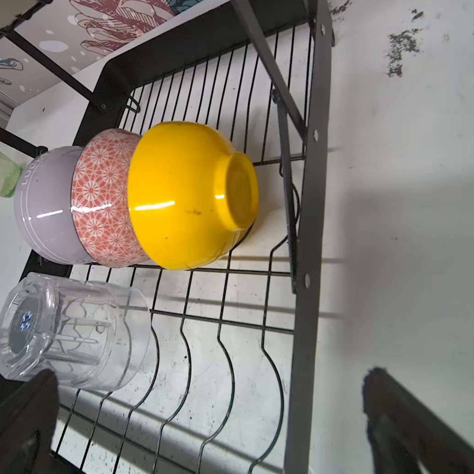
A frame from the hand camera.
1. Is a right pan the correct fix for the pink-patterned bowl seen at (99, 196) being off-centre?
no
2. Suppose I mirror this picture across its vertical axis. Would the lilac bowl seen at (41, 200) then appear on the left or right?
right
